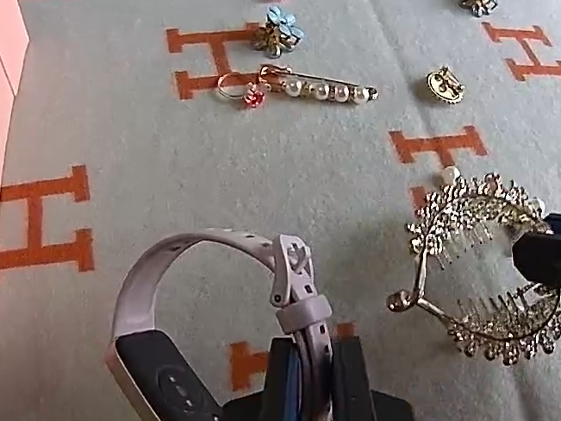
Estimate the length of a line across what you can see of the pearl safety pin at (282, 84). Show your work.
Actual size ≈ 5.9 cm
Edges: (215, 88), (348, 81)
Apparent size = √((348 - 215)² + (88 - 81)²) = 133 px
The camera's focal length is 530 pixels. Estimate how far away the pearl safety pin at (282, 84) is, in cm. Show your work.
Distance from the camera = focal length · actual size / apparent size = 530 · 5.9 / 133 = 23.5 cm
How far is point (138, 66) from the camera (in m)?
0.22
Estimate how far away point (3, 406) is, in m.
0.15
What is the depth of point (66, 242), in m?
0.18
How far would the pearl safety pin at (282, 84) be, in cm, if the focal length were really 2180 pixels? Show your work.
Distance from the camera = focal length · actual size / apparent size = 2180 · 5.9 / 133 = 96.7 cm
